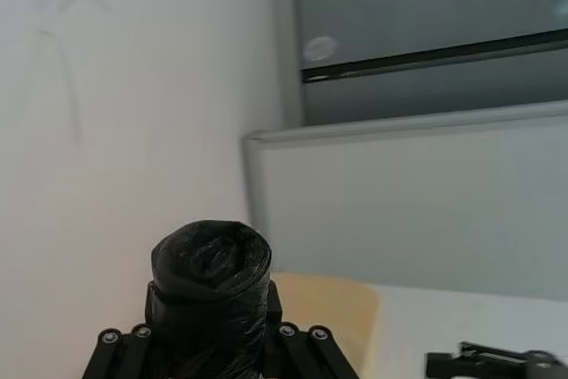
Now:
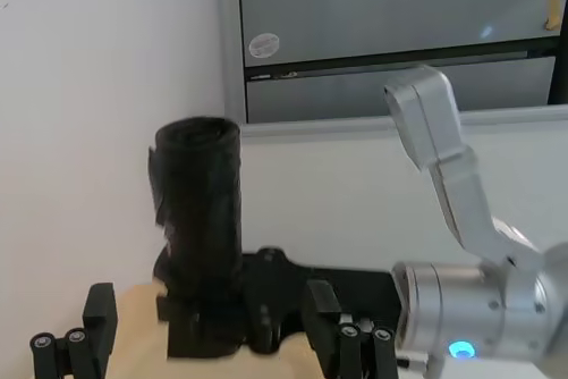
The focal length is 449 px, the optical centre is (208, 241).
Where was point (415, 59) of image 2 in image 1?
[480, 51]
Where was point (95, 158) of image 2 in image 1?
[174, 170]
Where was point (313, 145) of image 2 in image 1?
[370, 145]
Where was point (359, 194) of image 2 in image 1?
[416, 189]
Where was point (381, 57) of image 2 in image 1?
[441, 51]
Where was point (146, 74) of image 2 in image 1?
[215, 91]
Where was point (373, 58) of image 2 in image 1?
[433, 52]
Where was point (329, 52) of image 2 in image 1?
[388, 50]
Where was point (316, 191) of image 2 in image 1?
[374, 187]
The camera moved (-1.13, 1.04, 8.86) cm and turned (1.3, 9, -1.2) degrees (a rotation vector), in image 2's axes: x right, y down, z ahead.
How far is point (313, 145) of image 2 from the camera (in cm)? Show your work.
Match in image 1: (370, 145)
Lens distortion: small
Corrected for the turn = (370, 145) rotated by (-1.3, -9, 1.2) degrees = (295, 162)
Shift in x = 295 − 313 = -18 px
Pixels from centre = 295 − 208 = 87 px
Depth = (focal length × move right − pixels from centre × move ahead) ÷ shift = (449 × (-1.13) − 87 × 8.86) ÷ (-18) = (-507.37 − 770.82) ÷ (-18) = -1278.19 ÷ (-18) = 71.0 cm
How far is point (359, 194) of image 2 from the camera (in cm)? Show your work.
Match in image 1: (416, 189)
Lens distortion: small
Corrected for the turn = (416, 189) rotated by (-1.3, -9, 1.2) degrees = (336, 205)
Shift in x = 336 − 359 = -23 px
Pixels from centre = 336 − 208 = 128 px
Depth = (focal length × move right − pixels from centre × move ahead) ÷ shift = (449 × (-1.13) − 128 × 8.86) ÷ (-23) = (-507.37 − 1134.08) ÷ (-23) = -1641.45 ÷ (-23) = 71.4 cm
